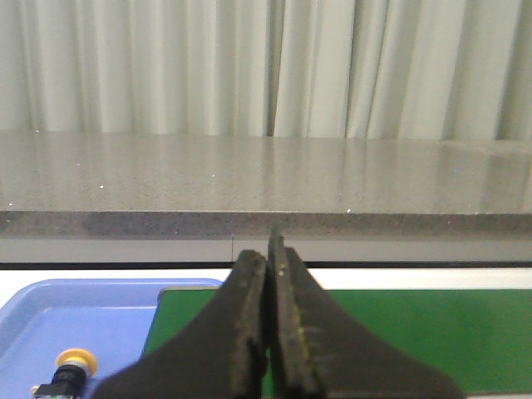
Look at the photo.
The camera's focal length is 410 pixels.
straight-line distance the spot at pixel (x=480, y=61) to the button at (x=76, y=363) = 48.4 inches
the spot at pixel (x=94, y=238) distance from viewpoint = 23.9 inches
closest to lens, the light blue tray at (x=50, y=312) or the spot at pixel (x=480, y=61) = the light blue tray at (x=50, y=312)
closest to lens, the spot at pixel (x=184, y=225) or the button at (x=76, y=363) = the button at (x=76, y=363)
camera depth of the spot at pixel (x=67, y=274) = 23.7 inches
depth separation the spot at pixel (x=122, y=343) to the spot at pixel (x=251, y=73) = 28.0 inches
range to the spot at pixel (x=264, y=91) = 46.7 inches
